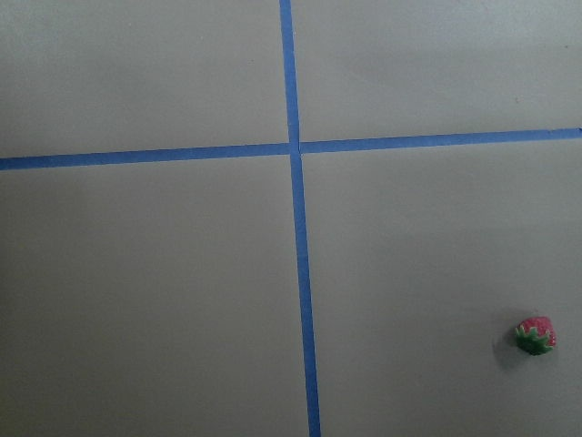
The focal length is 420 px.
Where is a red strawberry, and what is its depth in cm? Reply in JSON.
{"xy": [536, 334], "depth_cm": 34.8}
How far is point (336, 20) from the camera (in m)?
0.37
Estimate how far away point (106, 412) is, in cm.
34.8
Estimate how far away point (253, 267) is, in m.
0.36
